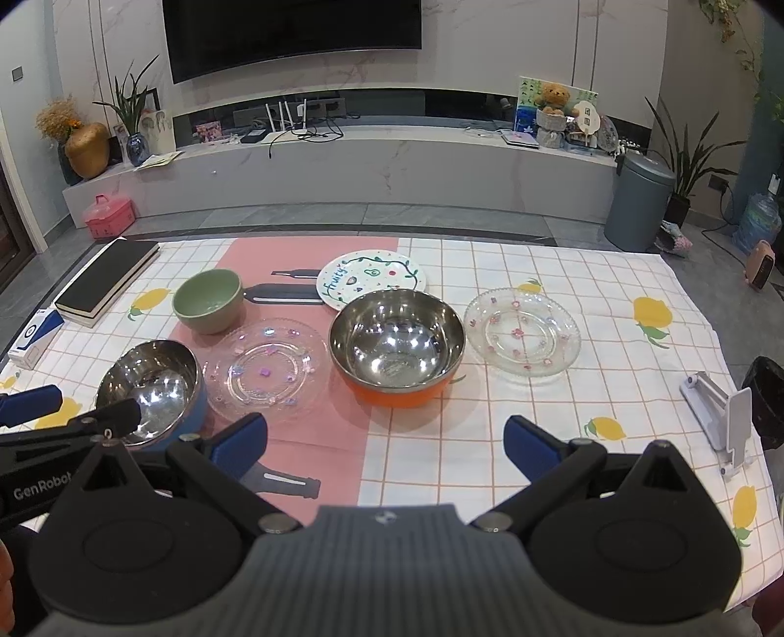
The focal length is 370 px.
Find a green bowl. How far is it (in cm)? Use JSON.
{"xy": [213, 312], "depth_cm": 39.4}
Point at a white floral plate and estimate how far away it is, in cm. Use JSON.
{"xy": [524, 334], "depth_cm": 42.3}
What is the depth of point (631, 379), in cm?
36.8
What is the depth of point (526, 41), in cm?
113.4
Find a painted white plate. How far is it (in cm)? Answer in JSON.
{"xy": [357, 273], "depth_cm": 50.8}
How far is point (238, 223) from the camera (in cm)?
149.2
